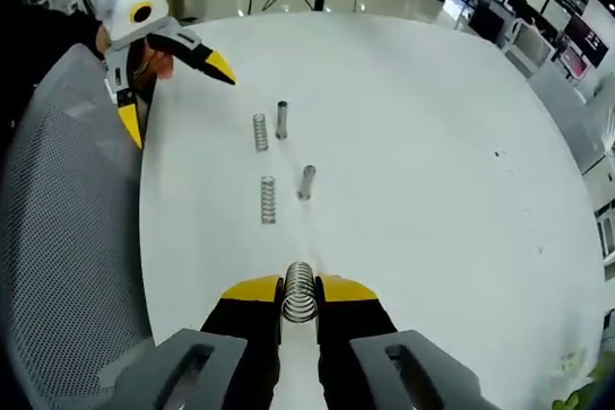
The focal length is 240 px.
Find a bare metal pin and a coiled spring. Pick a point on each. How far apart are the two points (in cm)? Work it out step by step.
Bare metal pin: at (308, 176), depth: about 22.3 cm
Coiled spring: at (267, 182), depth: about 27.8 cm
Offset across the image: about 4.4 cm
Depth offset = 27.8 - 22.3 = 5.5 cm
Straight-line distance = sqrt(offset across the image^2 + depth offset^2) = sqrt(4.4^2 + 5.5^2) = 7.0 cm
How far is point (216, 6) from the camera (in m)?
2.010
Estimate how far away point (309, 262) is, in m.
0.237
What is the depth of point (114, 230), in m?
0.226
